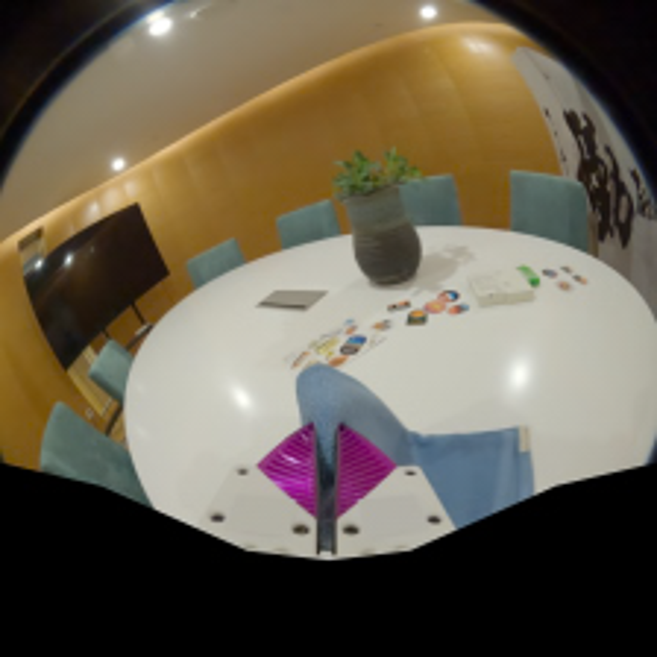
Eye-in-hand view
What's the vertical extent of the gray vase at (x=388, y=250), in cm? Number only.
25.5
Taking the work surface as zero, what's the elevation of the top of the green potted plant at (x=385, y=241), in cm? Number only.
35.4
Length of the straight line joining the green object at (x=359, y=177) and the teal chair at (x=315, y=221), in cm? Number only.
130.2
